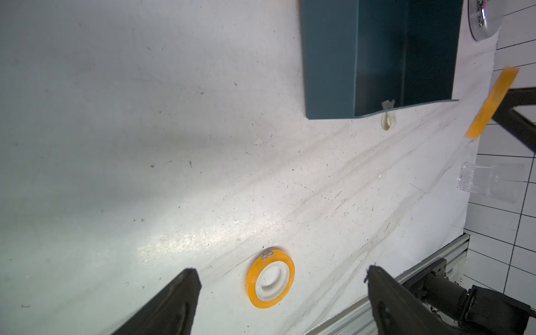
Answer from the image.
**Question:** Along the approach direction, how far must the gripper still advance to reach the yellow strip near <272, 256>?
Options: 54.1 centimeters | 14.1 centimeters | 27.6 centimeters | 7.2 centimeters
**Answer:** 7.2 centimeters

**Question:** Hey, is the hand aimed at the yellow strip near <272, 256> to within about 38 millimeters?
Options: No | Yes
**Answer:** No

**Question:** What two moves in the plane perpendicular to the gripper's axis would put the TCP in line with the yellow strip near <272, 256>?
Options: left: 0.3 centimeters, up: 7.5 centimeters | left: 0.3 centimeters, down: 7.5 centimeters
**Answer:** left: 0.3 centimeters, down: 7.5 centimeters

